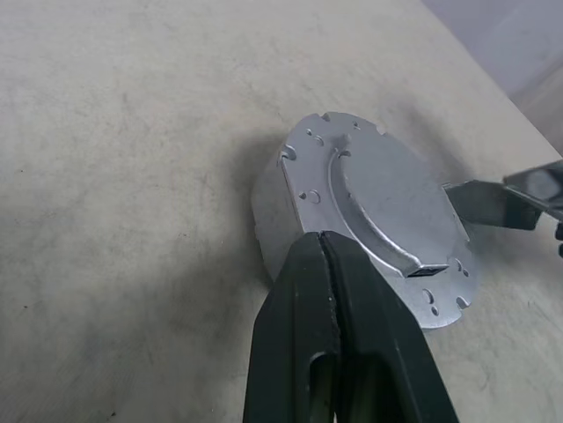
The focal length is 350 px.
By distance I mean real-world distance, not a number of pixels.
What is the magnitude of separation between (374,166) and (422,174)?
32mm

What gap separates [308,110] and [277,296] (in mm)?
140

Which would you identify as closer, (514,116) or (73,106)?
(73,106)

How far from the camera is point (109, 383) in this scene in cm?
8.5

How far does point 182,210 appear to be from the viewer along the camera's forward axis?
4.68 inches

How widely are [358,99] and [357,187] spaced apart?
121 mm

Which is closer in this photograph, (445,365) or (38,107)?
(38,107)

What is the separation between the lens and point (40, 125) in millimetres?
109

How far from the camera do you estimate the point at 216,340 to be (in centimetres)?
10.3

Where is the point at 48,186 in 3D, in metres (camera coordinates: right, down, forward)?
(-0.069, -0.008, 0.101)

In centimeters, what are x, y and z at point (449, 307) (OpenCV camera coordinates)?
(6.0, 3.4, 12.4)

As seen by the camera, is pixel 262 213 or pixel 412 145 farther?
pixel 412 145

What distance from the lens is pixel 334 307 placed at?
66 millimetres

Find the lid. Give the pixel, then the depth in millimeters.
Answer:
[387,206], 126 millimeters

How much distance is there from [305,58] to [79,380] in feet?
0.658

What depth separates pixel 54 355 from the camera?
82 millimetres

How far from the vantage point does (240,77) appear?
17.1 cm

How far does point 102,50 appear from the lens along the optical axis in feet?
0.448
